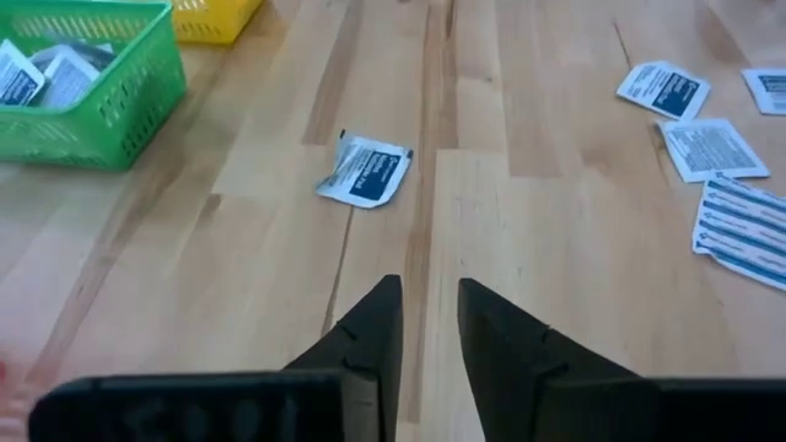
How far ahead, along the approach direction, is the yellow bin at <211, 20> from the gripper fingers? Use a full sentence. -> The yellow bin at <211, 20> lies ahead of the gripper tips, along the gripper axis, by 9.6 in.
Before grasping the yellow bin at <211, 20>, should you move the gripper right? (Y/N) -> N
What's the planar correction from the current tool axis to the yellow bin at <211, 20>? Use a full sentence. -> The alignment correction needed for the yellow bin at <211, 20> in the gripper's frame is 6.1 in left and 3.9 in up.
